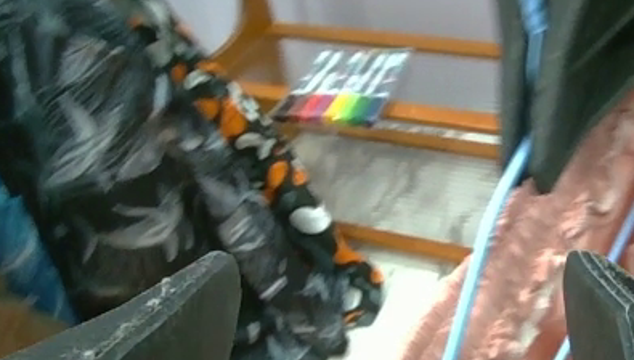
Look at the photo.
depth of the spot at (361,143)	88.2 centimetres
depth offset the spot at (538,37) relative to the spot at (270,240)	-38.8 centimetres
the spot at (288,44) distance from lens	81.0 centimetres
